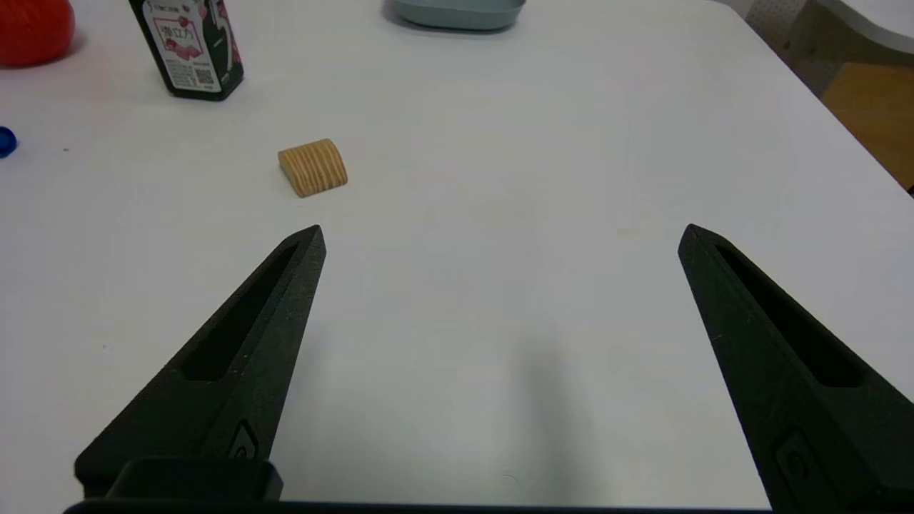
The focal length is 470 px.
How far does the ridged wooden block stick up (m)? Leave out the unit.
0.017

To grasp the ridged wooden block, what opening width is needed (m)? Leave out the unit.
0.032

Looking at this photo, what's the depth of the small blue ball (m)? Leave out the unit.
0.273

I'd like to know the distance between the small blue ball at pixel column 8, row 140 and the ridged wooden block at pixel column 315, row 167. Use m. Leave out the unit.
0.187

